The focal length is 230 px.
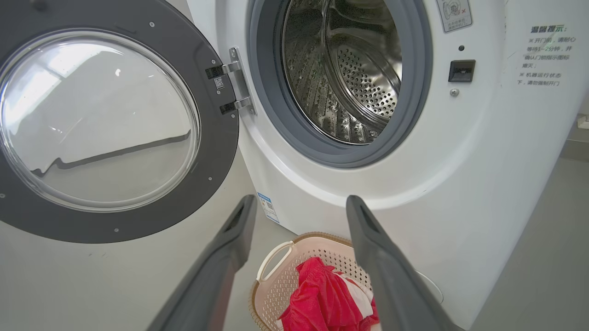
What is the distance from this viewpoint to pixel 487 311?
1.132ft

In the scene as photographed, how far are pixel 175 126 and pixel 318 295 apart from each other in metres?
0.407

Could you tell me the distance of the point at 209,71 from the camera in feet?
1.478

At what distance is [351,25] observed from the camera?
57.4 cm

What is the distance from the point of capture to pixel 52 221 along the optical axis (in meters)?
0.356

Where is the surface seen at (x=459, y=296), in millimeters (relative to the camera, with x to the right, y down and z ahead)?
(272, 219, 368)

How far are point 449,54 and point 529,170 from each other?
145 mm

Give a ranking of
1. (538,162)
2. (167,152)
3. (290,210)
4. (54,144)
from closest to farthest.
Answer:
1. (538,162)
2. (54,144)
3. (167,152)
4. (290,210)

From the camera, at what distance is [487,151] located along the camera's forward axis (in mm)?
240

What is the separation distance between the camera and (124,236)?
0.442 metres

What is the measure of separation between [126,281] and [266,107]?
698 mm

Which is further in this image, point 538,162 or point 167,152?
point 167,152

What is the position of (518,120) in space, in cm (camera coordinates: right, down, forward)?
(21.3, -4.4, 20.9)

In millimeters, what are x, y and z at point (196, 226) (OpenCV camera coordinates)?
(-366, 225, 824)

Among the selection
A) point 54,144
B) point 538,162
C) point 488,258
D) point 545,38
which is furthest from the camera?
point 54,144

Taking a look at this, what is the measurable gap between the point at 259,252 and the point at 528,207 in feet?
2.037

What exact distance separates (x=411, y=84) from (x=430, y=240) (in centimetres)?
24.1

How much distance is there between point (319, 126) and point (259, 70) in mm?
190

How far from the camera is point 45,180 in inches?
13.13

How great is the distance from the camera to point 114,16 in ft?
1.122

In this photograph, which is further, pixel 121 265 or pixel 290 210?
pixel 121 265

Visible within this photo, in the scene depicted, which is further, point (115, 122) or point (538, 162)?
point (115, 122)

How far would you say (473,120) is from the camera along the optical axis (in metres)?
0.248
